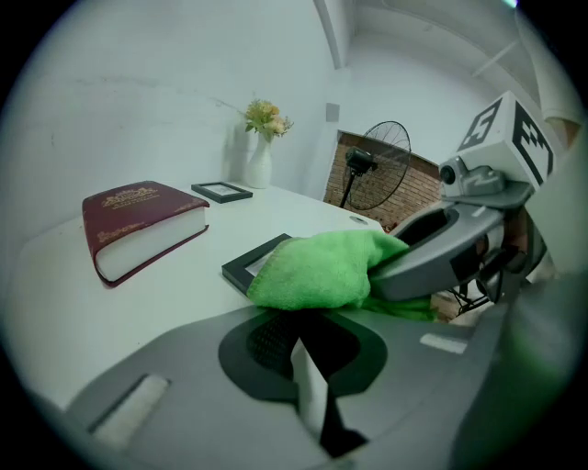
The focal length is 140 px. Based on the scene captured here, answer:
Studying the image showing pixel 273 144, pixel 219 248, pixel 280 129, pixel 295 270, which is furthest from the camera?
pixel 273 144

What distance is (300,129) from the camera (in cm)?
89.6

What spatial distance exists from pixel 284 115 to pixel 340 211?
0.66 m

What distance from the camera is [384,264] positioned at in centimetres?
8.9

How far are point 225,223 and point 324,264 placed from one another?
0.21m

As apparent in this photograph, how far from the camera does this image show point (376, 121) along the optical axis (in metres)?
1.14

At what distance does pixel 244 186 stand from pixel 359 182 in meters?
1.57

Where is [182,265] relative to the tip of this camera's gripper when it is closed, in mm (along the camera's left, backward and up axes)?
(134, -18, 18)

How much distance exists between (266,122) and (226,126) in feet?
0.50

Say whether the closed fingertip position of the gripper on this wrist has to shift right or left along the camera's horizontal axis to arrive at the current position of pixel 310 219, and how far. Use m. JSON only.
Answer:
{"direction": "right", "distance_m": 0.031}

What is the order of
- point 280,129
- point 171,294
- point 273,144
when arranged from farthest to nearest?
point 273,144 → point 280,129 → point 171,294

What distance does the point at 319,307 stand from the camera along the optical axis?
84mm

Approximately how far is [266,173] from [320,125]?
3.987ft

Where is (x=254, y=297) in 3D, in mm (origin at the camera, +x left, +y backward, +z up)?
(24, -77, -38)

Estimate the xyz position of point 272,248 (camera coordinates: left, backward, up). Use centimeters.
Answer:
(3.0, -18.0, -1.9)

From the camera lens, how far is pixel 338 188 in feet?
5.75

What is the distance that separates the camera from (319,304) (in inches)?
2.95

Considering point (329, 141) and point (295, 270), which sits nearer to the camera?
point (295, 270)

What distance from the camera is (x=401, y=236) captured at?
11.4 cm

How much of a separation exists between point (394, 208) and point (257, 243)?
197.8 centimetres

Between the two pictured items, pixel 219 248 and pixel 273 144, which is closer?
pixel 219 248

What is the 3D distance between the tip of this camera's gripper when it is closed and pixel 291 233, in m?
0.15

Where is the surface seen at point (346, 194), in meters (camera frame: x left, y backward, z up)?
(-0.454, -1.154, 0.352)

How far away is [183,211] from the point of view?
144 millimetres

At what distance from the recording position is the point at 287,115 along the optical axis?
0.67 m

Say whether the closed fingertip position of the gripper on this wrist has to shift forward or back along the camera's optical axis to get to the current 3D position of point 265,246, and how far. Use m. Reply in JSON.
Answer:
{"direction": "forward", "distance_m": 0.069}

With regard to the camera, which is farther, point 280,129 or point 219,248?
point 280,129
